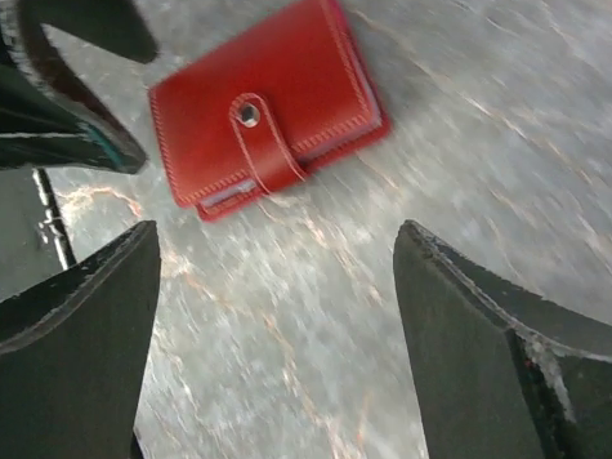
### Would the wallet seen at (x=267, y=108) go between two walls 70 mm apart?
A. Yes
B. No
B.

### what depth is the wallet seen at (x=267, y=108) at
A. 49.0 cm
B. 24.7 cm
B.

